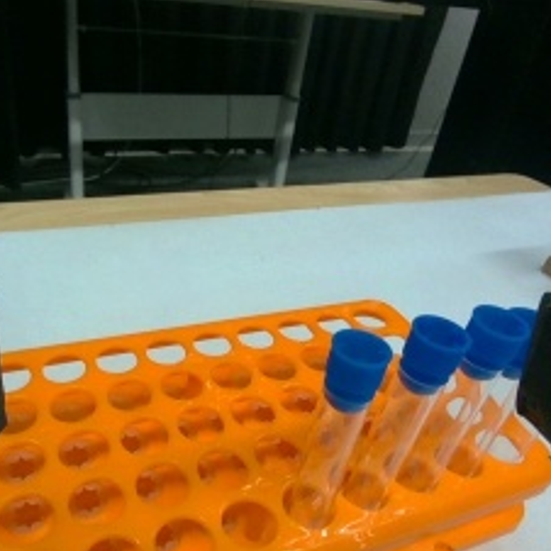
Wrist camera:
Operator: Moving the blue-capped test tube seen at x=362, y=354 horizontally to reach the orange rack seen at x=140, y=466: right or left?
Robot: left
Operator: Imagine someone sliding the orange rack seen at x=140, y=466 over to the chunky blue cap seen at x=498, y=332. Right or left, in the image?
Robot: right
Operator: quick one: in the image, would the chunky blue cap seen at x=498, y=332 go down or up to get to the orange rack seen at x=140, y=466?
Robot: down
